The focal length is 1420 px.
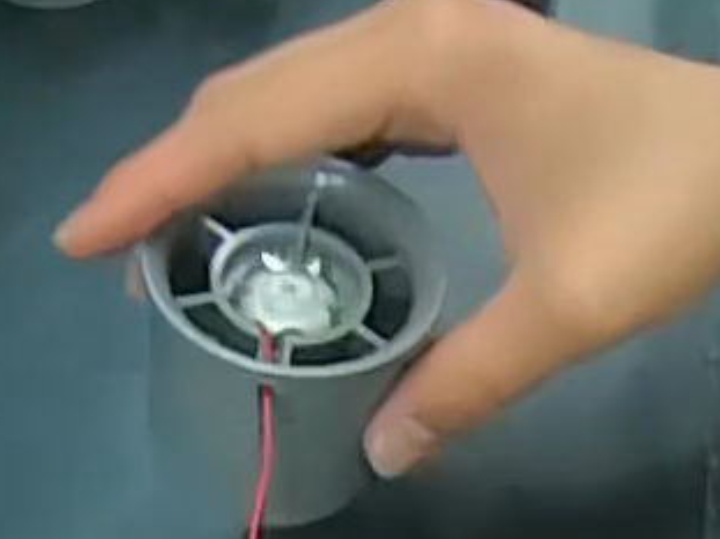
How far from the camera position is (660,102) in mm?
260

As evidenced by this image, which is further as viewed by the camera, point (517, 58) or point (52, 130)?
point (52, 130)

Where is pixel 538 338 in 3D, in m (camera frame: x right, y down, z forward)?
(0.032, 0.012, 0.254)

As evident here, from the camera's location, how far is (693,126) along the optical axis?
26.1cm

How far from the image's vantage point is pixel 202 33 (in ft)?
1.430

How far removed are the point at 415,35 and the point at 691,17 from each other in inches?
8.73

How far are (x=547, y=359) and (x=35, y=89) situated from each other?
0.222 meters

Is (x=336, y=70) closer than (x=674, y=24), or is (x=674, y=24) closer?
(x=336, y=70)

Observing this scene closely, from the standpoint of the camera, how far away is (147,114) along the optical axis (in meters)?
0.416

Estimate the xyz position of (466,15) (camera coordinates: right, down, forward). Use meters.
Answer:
(0.019, -0.046, 0.252)

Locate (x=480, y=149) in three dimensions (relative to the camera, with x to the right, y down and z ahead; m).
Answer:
(0.021, -0.021, 0.248)

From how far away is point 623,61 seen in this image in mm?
264

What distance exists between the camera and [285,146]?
252mm

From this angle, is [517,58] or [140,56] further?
[140,56]

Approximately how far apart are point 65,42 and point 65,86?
0.063 ft

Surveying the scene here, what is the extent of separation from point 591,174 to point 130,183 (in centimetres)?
8.2

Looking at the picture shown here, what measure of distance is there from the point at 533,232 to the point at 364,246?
0.040 meters

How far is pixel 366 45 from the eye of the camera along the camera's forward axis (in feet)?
0.818

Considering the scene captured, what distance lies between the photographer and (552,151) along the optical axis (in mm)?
248

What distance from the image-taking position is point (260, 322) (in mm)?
264

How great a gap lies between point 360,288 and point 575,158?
49mm
